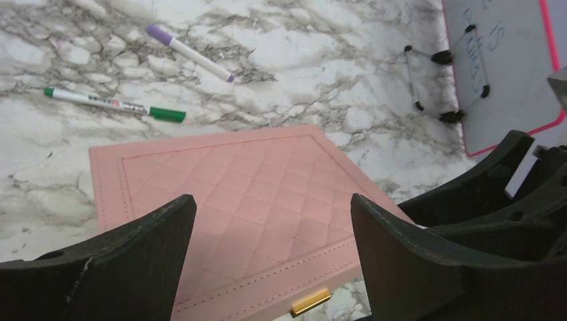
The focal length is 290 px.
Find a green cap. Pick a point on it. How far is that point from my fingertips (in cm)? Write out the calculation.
Where the fingertips would meet: pixel (272, 200), depth: about 14.9 cm
Green cap: pixel (162, 114), depth: about 34.7 cm
Forward = object depth - fingertip depth = 34.7 - 14.9 = 19.8 cm
Right of the fingertips: about -14.2 cm
Down from the fingertips: about -7.9 cm
Distance = sqrt(forward^2 + right^2 + down^2) = sqrt(19.8^2 + (-14.2)^2 + (-7.9)^2) = 25.6 cm
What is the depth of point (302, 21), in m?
0.504
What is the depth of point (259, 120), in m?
0.424
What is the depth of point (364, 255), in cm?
12.6
